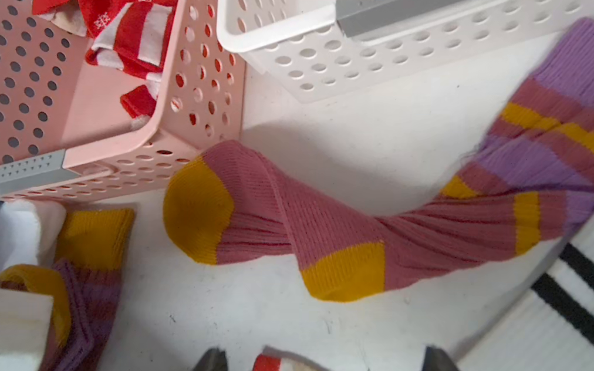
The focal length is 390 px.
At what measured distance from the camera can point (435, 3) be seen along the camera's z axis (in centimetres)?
16.1

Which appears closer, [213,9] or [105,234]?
[213,9]

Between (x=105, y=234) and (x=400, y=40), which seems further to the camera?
(x=105, y=234)

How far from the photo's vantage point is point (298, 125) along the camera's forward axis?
0.26 m

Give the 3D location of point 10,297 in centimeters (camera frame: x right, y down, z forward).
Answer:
(-8.9, 3.2, 13.4)

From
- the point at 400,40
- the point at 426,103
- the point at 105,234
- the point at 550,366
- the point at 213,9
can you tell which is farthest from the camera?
the point at 105,234

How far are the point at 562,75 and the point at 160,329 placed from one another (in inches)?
10.69

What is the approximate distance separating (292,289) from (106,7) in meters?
0.31

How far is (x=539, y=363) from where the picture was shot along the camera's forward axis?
167 millimetres

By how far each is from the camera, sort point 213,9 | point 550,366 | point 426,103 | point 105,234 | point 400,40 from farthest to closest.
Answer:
point 105,234, point 213,9, point 426,103, point 400,40, point 550,366

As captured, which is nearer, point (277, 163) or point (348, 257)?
point (348, 257)

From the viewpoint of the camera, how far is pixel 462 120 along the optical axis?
0.22 meters

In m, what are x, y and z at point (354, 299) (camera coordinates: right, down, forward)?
(0.030, 0.052, 0.203)

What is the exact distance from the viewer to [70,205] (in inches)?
13.29

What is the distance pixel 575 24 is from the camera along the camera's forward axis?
19.1 centimetres

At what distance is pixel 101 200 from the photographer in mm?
322

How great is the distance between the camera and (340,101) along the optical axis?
0.834 feet

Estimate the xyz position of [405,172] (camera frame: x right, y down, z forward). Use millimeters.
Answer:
(63, -7, 222)

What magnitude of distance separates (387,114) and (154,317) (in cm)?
19.2

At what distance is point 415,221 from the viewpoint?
0.615 feet

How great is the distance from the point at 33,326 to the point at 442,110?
0.675ft

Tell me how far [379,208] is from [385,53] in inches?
3.18
